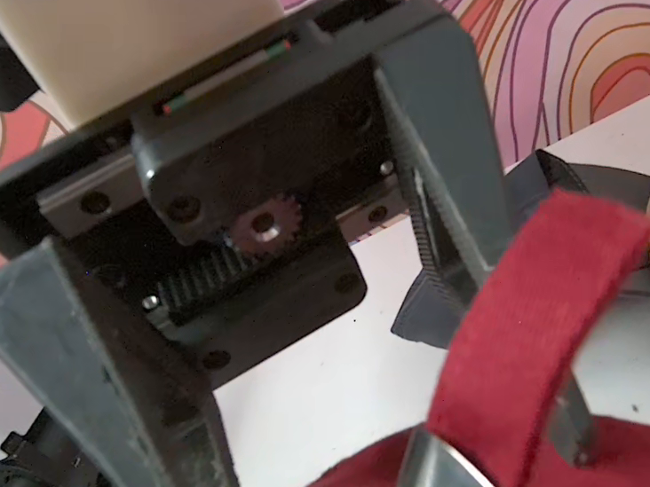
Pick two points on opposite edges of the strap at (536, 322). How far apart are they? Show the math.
True size ≈ 3.7 cm
Opposite edges: (468, 458), (599, 199)
Size in pixels = √((599 - 468)² + (458 - 199)²) = 290 px
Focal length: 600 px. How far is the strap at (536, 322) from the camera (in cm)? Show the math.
Distance from the camera = focal length · true size / size in pixels = 600 · 3.7 / 290 = 7.7 cm
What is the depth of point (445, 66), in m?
0.13
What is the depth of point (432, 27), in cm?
13.0
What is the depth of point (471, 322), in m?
0.08
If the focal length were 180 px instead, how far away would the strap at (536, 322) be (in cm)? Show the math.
Distance from the camera = focal length · true size / size in pixels = 180 · 3.7 / 290 = 2.3 cm
